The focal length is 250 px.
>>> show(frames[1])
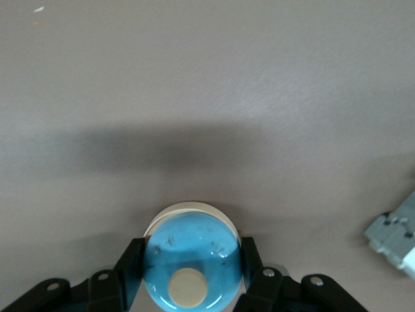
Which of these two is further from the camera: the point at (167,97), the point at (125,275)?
Farther: the point at (167,97)
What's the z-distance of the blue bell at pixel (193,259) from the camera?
Approximately 126mm.
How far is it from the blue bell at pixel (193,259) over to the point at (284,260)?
Close to 72mm.
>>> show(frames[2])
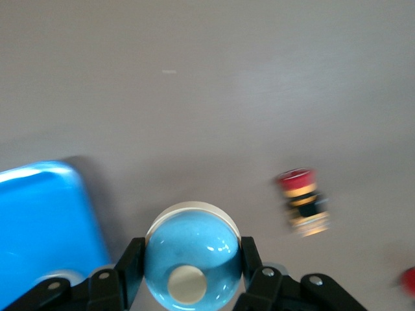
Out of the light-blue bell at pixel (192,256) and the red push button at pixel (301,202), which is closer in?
Looks like the light-blue bell.
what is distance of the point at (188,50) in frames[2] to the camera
318mm or so.
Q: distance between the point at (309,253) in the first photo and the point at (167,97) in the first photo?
About 136mm.
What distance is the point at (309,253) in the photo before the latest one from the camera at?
Its depth is about 164mm.
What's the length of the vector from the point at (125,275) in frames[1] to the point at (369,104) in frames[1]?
Close to 167mm.
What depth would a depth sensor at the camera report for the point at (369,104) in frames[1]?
Maybe 152mm.
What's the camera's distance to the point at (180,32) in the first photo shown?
Its depth is about 151mm.
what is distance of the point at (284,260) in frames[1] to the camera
The camera is 165mm from the point at (284,260) in frames[1].
